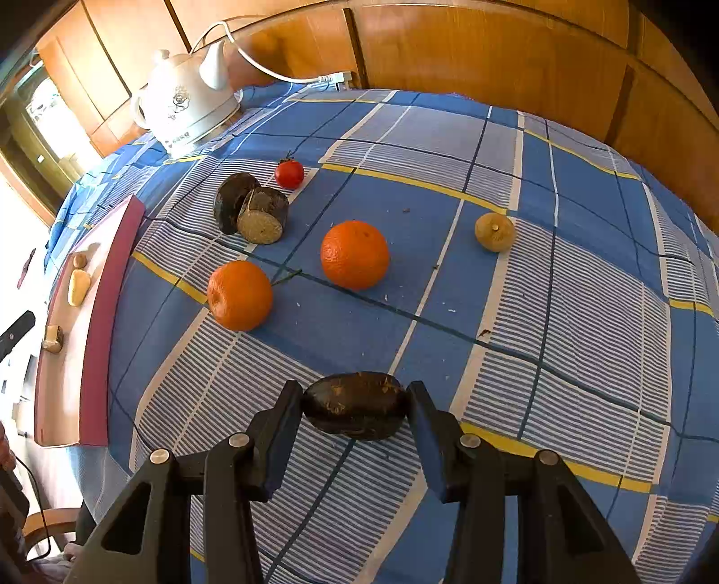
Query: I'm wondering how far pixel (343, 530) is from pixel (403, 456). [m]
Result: 0.050 metres.
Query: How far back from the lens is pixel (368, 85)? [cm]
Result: 32.7 centimetres.
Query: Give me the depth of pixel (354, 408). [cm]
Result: 10.2 centimetres.
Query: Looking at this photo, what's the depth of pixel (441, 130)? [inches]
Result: 9.0 inches.
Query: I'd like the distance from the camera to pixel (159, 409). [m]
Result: 0.145 metres.
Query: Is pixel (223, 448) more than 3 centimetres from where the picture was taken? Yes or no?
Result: Yes.
